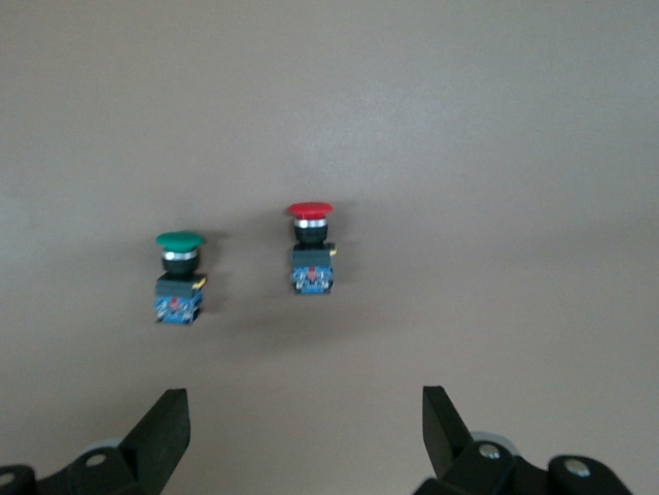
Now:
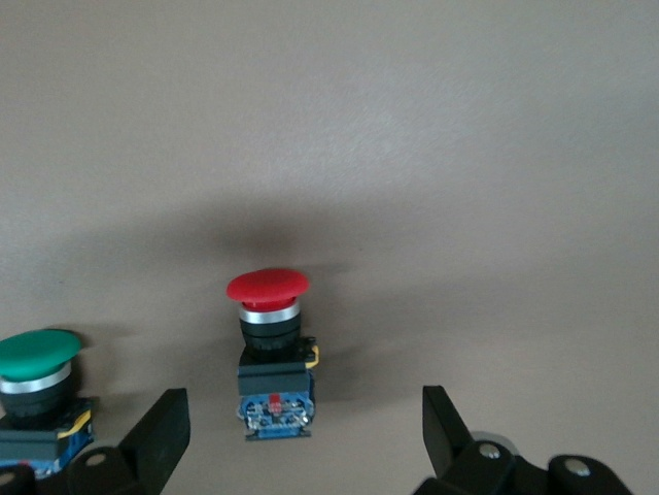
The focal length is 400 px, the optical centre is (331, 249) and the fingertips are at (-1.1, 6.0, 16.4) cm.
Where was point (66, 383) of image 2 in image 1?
[194, 259]
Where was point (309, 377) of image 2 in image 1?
[331, 261]
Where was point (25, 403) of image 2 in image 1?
[175, 266]
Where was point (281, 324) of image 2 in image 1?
[317, 228]
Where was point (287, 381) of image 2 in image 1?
[319, 259]
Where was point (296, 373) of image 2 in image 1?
[324, 256]
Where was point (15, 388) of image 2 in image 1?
[171, 256]
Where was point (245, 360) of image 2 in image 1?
[297, 247]
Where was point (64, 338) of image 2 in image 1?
[193, 235]
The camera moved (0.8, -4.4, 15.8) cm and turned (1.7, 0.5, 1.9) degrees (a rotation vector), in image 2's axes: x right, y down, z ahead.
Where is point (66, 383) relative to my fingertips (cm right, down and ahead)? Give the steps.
In image 1: (194, 259)
Lens distortion: small
Without the rotation = (194, 259) rotated by (-1.7, -0.5, -1.9) degrees = (191, 276)
Disparity in x = 191 − 66 = 125 px
Pixels from centre = 191 − 331 = -140 px
Depth = (focal length × move right − pixels from centre × move ahead) / disparity = (400 × 0.8 − (-140) × 15.8) / 125 = (320 − (-2212)) / 125 = 2532 / 125 = 20.3 cm
Right of the camera ≈ -13.7 cm
Down from the camera ≈ 6.9 cm
Offset = (right, down, depth) − fingertips = (-13.7, 6.9, 20.3) − (-1.1, 6.0, 16.4) = (-12.6, 0.9, 3.9) cm
Would closing now pinch that exact spot? no
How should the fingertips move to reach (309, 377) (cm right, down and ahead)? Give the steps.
In image 1: (331, 261)
Lens distortion: small
Without the rotation = (331, 261) rotated by (-1.7, -0.5, -1.9) degrees = (328, 273)
Disparity in y = 273 − 377 = -104 px
Pixels from centre = 273 − 249 = 24 px
Depth = (focal length × move down − pixels from centre × move ahead) / disparity = (400 × (-4.4) − 24 × 15.8) / (-104) = (-1760 − 379.2) / (-104) = -2139.2 / (-104) = 20.6 cm
Right of the camera = (x − centre x) × depth / focal length = (309 − 331) × 20.6 / 400 = -1.1 cm
Down from the camera = (y − centre y) × depth / focal length = (377 − 249) × 20.6 / 400 = 6.6 cm
Offset = (right, down, depth) − fingertips = (-1.1, 6.6, 20.6) − (-1.1, 6.0, 16.4) = (0.0, 0.6, 4.2) cm
Would closing now pinch that exact spot? no
